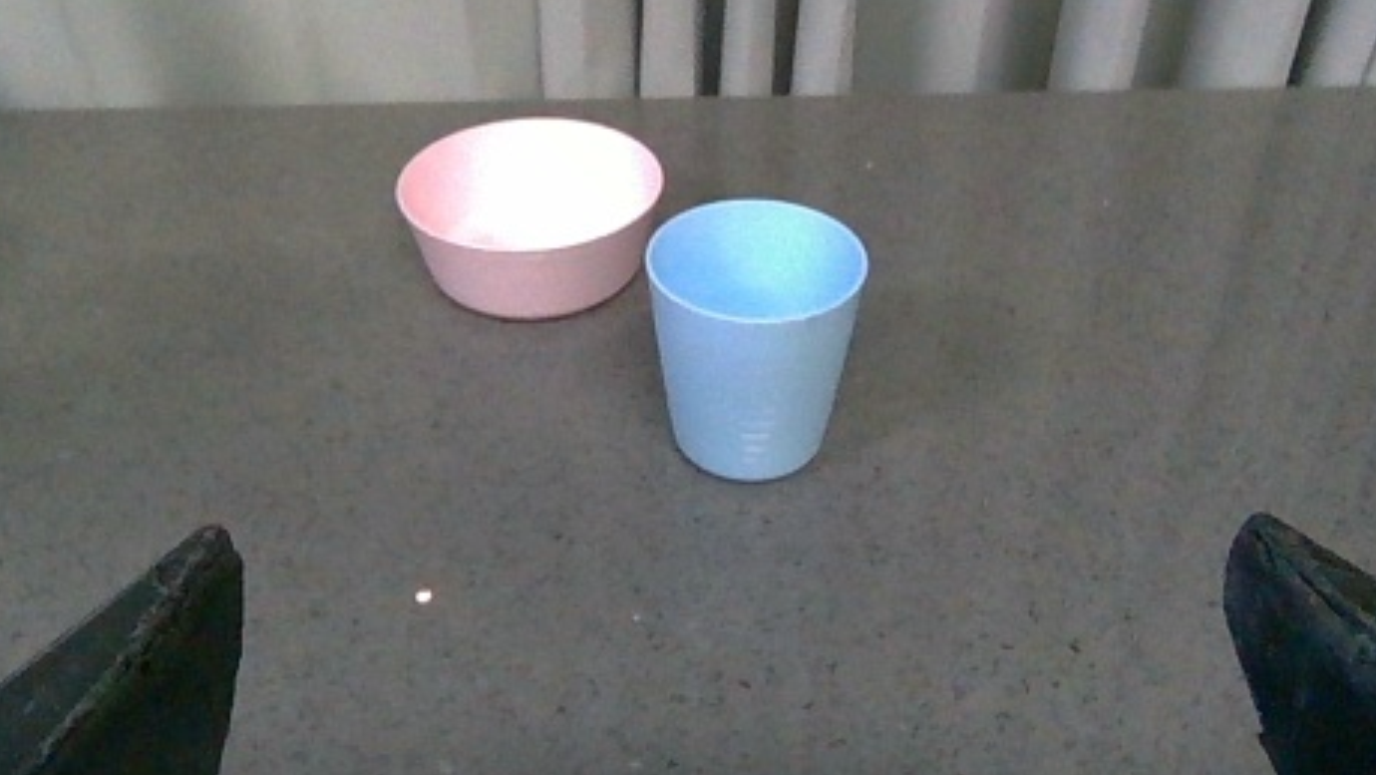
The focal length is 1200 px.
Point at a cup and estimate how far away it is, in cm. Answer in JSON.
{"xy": [755, 273], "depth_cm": 45.4}
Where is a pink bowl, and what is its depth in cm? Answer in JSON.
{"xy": [527, 210], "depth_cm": 59.6}
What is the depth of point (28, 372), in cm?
50.2
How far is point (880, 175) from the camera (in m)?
0.640
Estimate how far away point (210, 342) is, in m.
0.518
